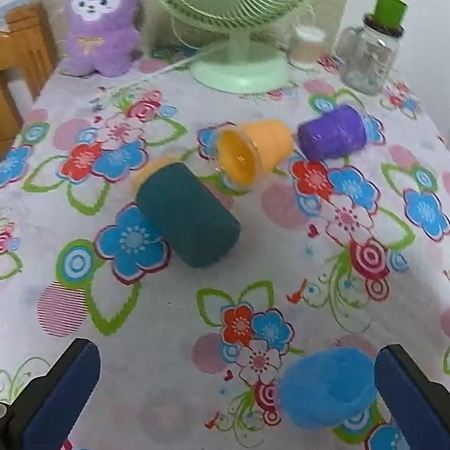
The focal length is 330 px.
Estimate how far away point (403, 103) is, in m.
0.539
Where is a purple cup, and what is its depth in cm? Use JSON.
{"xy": [332, 135], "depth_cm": 38.6}
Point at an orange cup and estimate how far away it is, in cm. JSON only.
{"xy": [256, 149], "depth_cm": 33.7}
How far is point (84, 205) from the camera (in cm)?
36.6
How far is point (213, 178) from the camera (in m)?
0.399
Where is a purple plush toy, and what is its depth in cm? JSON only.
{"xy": [103, 16], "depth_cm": 41.1}
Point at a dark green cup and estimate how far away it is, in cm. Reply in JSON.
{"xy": [189, 216], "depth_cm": 30.5}
